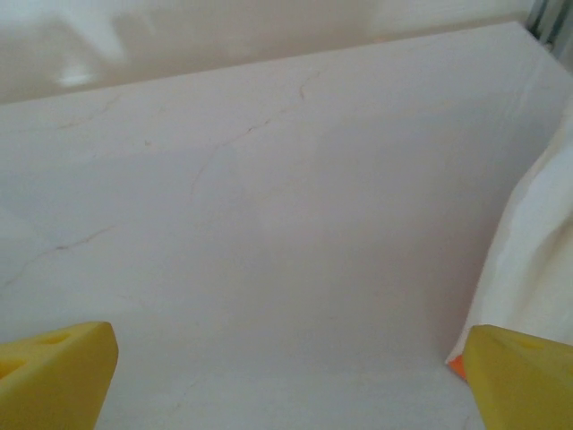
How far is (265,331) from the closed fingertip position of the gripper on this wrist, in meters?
0.124

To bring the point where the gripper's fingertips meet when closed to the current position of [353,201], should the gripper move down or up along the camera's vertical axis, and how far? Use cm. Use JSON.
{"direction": "up", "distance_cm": 4.4}

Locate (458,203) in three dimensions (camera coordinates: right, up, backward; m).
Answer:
(0.123, 0.008, -0.248)

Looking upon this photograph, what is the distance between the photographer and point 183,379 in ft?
0.662

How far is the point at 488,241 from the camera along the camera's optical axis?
0.227 m

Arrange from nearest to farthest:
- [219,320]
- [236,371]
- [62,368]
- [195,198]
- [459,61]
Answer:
[62,368]
[236,371]
[219,320]
[195,198]
[459,61]

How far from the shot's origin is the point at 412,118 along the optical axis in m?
0.309

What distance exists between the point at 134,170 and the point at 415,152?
245 millimetres

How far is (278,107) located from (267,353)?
0.766ft

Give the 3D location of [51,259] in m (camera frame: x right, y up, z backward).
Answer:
(-0.180, -0.034, -0.269)

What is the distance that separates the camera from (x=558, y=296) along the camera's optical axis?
20.0 cm

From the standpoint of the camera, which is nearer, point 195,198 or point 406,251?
point 406,251

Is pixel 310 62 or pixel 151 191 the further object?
pixel 310 62

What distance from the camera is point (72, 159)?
0.342m

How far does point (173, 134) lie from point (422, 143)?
0.752ft

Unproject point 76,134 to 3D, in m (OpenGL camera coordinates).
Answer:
(-0.218, 0.084, -0.366)

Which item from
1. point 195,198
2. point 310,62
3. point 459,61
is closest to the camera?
point 195,198

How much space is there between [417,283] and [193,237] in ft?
0.522

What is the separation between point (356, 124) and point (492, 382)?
26.1 centimetres

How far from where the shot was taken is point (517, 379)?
0.074 metres

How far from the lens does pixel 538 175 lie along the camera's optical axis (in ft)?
0.478

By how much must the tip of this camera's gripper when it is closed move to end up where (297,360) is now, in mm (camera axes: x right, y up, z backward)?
(6, -49, -105)

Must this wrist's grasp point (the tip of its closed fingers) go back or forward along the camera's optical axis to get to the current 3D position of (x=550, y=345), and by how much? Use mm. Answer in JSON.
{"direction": "back", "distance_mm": 17}

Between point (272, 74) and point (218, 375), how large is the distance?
0.306 metres

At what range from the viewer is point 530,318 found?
0.642ft

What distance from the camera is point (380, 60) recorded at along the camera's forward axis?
0.370m

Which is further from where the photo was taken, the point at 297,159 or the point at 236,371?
the point at 297,159
